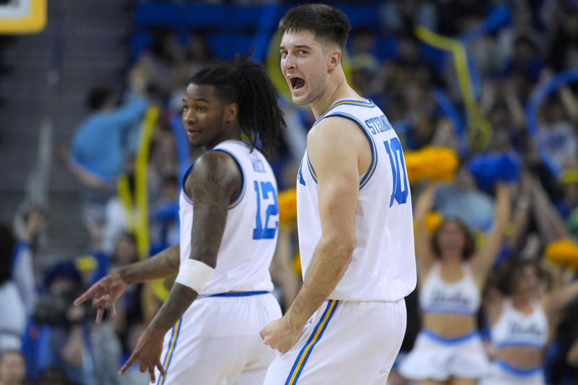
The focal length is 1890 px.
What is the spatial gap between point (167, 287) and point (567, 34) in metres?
17.9

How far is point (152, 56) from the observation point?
2500cm

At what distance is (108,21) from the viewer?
93.7ft

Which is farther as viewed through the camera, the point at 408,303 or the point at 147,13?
the point at 147,13

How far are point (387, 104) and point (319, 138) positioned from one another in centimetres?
1692

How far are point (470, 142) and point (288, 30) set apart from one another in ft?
52.5

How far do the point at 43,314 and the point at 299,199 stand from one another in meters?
8.42

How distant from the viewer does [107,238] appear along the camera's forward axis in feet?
64.1

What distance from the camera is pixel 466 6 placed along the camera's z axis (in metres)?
27.7

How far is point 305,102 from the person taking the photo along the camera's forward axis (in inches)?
283

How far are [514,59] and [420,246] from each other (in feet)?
37.7

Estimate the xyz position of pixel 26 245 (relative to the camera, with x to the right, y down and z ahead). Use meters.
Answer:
(-2.27, 0.46, 16.31)

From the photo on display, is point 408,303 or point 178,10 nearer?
point 408,303

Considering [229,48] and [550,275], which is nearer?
[550,275]

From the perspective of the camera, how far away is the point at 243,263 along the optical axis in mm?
8632

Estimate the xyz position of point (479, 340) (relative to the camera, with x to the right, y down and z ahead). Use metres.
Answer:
(1.52, 1.18, 15.07)

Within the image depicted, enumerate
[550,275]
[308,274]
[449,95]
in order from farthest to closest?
[449,95], [550,275], [308,274]

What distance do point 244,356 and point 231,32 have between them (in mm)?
19001

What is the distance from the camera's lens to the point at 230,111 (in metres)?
8.90

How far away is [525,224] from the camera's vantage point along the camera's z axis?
19206mm

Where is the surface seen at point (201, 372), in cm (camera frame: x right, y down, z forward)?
(-38, 78, 819)

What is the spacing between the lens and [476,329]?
16014mm

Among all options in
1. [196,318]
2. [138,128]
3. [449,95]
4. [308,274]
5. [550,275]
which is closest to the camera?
[308,274]
